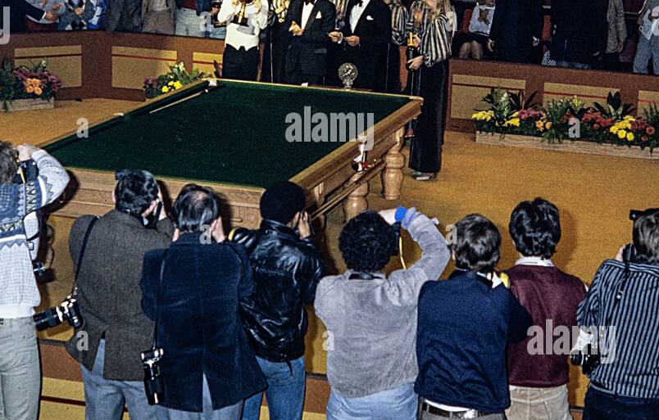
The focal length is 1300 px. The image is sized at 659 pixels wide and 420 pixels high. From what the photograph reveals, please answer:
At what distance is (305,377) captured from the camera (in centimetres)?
628

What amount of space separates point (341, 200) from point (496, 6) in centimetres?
664

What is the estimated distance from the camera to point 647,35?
16342 millimetres

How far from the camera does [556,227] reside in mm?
5752

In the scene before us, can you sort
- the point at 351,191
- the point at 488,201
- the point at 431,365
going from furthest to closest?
the point at 488,201, the point at 351,191, the point at 431,365

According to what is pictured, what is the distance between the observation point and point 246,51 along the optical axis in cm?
1364

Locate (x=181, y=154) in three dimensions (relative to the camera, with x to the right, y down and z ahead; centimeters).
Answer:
(-110, -41, 962)

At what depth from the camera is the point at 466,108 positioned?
15983mm

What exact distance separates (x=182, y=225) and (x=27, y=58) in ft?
37.2

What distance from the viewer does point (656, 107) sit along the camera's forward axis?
1534 centimetres

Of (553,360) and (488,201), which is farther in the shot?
(488,201)

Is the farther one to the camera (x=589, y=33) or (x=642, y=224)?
(x=589, y=33)

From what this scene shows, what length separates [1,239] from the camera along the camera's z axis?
244 inches

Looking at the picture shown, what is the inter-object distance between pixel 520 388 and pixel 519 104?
10.1m

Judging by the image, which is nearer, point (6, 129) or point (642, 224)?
point (642, 224)

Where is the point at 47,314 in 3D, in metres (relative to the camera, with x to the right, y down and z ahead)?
(-1.38, 0.51, 6.36)

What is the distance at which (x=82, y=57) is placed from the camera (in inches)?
667

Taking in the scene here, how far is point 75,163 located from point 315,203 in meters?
1.72

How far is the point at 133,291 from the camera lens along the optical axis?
6.01m

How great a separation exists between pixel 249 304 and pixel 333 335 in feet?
1.50

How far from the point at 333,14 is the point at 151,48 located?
3997 mm

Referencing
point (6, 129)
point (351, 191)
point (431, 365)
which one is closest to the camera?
point (431, 365)

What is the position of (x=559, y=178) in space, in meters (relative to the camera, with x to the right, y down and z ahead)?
(2.44, -0.34, 13.75)
